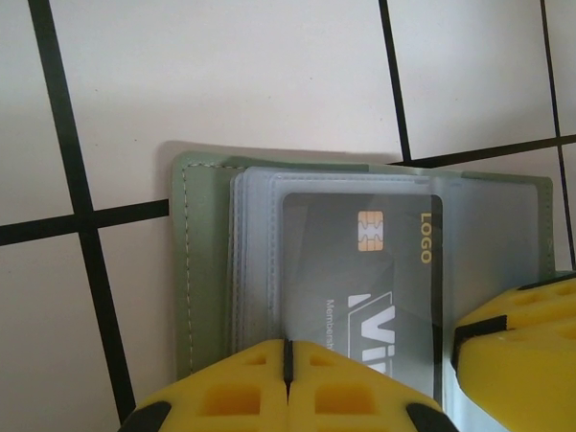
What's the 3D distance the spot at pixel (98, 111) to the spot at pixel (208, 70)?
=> 2.9 centimetres
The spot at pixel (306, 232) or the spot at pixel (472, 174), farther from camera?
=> the spot at pixel (472, 174)
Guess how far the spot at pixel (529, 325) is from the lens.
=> 11.2 centimetres
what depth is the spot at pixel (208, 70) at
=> 9.7 centimetres
